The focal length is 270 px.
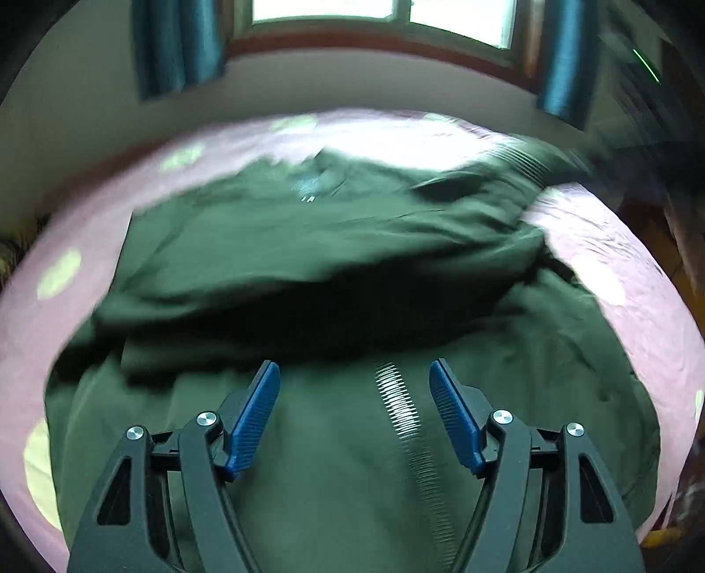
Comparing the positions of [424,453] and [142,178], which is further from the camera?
[142,178]

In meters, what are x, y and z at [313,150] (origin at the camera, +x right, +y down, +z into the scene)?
(-0.067, -0.247, 0.413)

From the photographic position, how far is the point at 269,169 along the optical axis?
0.327 meters

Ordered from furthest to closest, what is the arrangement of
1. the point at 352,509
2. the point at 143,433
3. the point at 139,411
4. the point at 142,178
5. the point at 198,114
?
the point at 198,114, the point at 142,178, the point at 139,411, the point at 352,509, the point at 143,433

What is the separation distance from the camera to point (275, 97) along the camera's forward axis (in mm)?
608

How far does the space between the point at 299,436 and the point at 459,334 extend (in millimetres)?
115

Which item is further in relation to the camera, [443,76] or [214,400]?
[443,76]

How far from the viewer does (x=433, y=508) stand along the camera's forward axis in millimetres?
86

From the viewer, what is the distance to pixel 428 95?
2.263ft

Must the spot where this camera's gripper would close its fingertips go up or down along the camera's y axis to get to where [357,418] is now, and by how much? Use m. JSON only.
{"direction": "down", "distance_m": 0.025}

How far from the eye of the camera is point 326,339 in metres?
0.151

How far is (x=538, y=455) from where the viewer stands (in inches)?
2.21

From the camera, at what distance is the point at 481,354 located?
15.2 centimetres

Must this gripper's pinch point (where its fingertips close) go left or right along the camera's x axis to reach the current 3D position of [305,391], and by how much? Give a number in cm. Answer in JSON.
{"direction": "left", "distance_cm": 2.4}

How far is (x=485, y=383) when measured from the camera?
0.447 feet

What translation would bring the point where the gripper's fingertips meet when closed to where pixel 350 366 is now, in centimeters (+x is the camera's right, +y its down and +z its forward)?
(-0.1, 0.5, 1.4)

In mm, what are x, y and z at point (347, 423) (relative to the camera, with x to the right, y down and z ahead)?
(-3, 62, 118)

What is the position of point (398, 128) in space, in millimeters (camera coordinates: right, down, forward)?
(104, -378, 525)

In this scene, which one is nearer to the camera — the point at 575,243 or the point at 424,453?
the point at 424,453

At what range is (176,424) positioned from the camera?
108mm

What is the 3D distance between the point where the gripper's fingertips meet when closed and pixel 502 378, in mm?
92

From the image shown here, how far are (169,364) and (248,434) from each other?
0.324 ft

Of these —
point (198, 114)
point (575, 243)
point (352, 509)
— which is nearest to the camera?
point (352, 509)

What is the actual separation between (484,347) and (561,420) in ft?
0.249

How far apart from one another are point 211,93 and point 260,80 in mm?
151

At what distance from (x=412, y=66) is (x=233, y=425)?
96.6cm

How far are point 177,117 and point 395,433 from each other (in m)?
0.913
